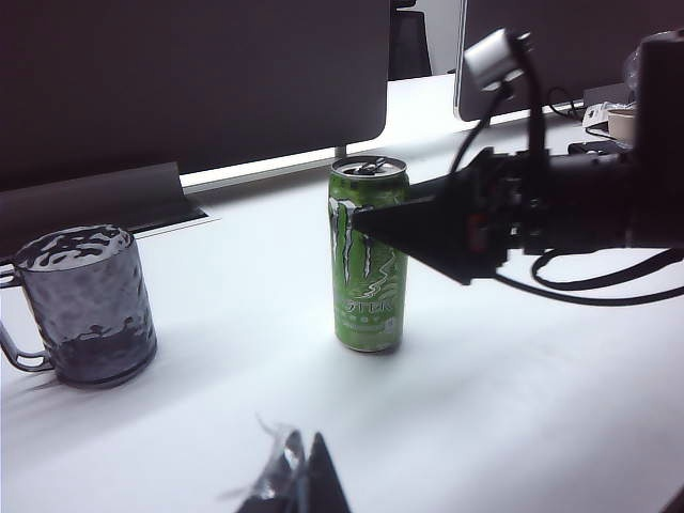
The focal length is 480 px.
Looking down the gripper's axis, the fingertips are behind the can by 9 inches.
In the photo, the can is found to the right of the gripper.
